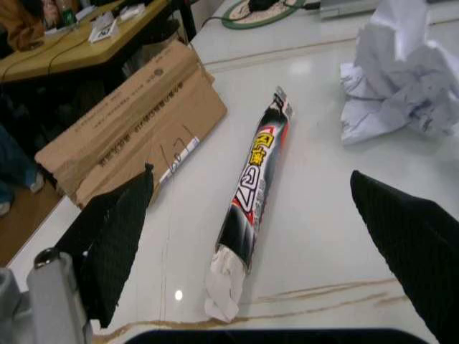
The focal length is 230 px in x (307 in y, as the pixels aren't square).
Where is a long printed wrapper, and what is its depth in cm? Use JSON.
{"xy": [232, 259], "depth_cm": 17.7}
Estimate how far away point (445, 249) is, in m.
0.069
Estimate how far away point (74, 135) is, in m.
0.258
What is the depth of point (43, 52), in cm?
116.9
